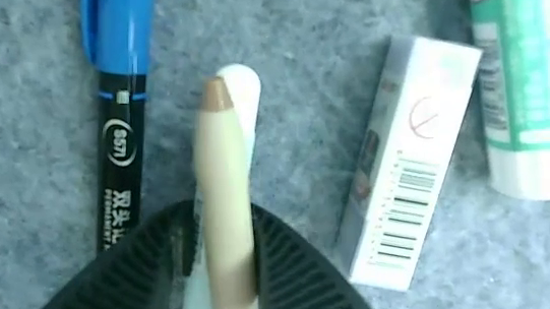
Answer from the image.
How wide does the hand have to open to take the white eraser box?

Approximately 0.8 inches

The white eraser box, length end to end?

Approximately 2.3 inches

How far does the camera sit from the green-and-white glue stick?

Approximately 3.8 inches

Determine the distance from the green-and-white glue stick at (510, 39) to the beige pencil at (226, 161).

Approximately 2.6 inches

